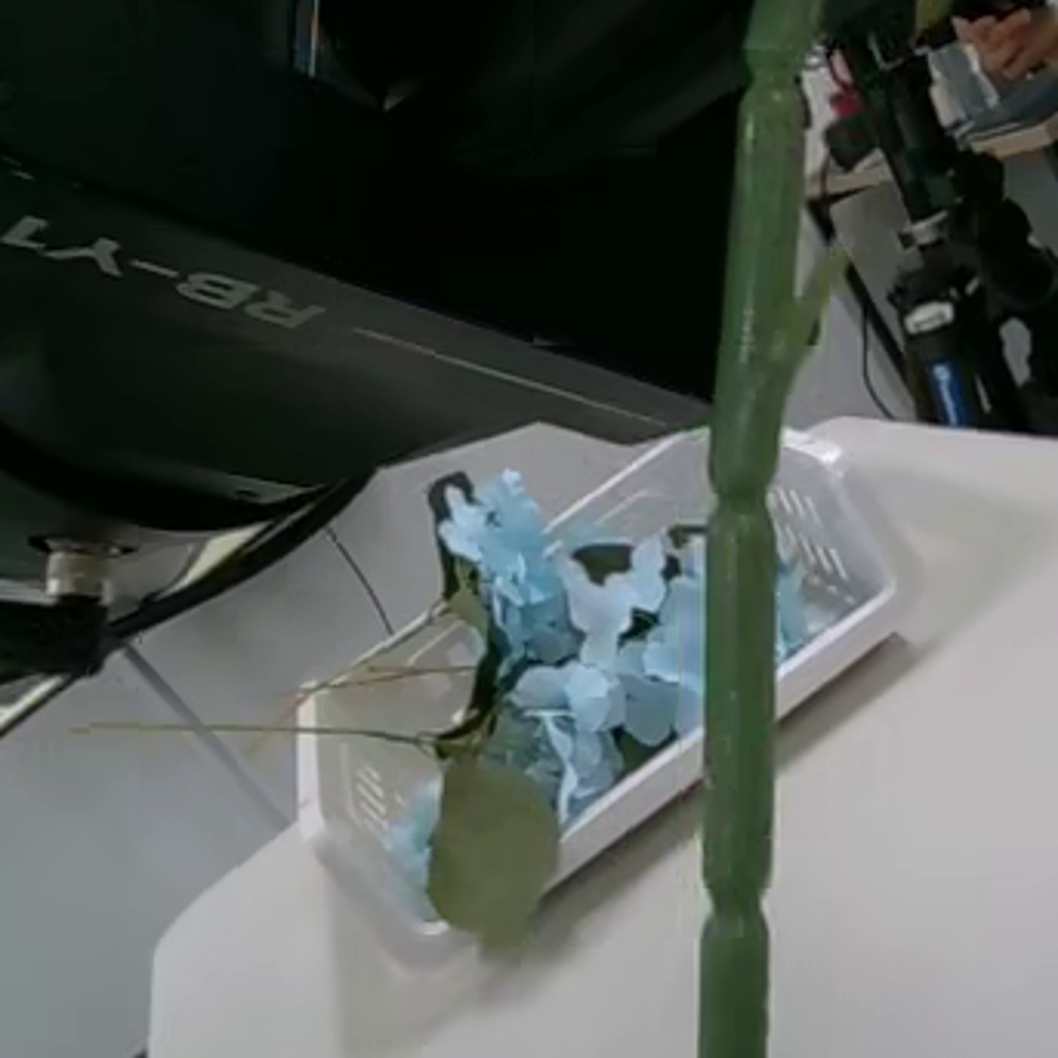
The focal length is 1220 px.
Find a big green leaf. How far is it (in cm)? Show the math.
Pixel: (495, 846)
Opposite edges: (479, 940), (510, 770)
Size in pixels = sqrt((510 - 479)^2 + (940 - 770)^2) = 173 px
Actual size ≈ 9.2 cm
Distance from the camera = focal length * actual size / size in pixels = 1220 * 9.2 / 173 = 64.9 cm
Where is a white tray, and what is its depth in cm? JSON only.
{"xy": [350, 800], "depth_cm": 71.7}
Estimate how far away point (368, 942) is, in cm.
76.8
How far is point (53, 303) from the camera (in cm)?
11.4
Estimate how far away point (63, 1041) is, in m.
2.349
